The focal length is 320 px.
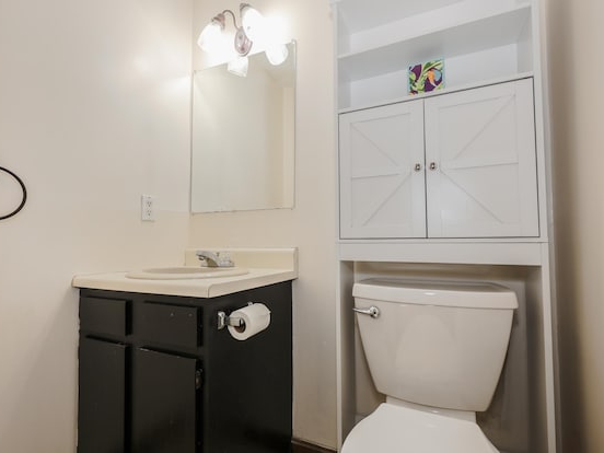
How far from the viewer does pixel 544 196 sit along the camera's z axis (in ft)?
2.85

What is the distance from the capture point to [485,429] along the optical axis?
3.81 feet

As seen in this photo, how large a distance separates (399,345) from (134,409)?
0.88 m

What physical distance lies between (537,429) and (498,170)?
0.87m

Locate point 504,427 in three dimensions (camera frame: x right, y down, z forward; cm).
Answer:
(74, 73, 113)

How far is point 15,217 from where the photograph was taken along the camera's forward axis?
1.07m

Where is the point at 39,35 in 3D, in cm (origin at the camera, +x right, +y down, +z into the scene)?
(-90, -66, 114)

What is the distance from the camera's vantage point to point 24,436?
3.52 ft

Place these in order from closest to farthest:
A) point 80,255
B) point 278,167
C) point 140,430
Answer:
point 140,430 < point 80,255 < point 278,167

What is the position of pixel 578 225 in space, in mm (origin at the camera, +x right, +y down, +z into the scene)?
(806, -2, 891)

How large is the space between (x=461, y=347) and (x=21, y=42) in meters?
1.71

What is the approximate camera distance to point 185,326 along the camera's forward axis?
3.12 feet

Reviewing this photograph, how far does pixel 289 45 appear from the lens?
1489mm

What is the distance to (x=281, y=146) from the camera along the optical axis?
58.5 inches

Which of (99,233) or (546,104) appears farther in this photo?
(99,233)

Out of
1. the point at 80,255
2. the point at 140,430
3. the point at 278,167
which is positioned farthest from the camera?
the point at 278,167

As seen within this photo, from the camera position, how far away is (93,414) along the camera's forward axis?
1.15m

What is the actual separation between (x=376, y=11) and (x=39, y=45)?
122cm

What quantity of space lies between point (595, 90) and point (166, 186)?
161 centimetres

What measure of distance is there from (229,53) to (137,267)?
3.75 feet

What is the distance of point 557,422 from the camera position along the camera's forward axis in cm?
105

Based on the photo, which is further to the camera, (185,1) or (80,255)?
(185,1)

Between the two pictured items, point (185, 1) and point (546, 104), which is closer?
point (546, 104)
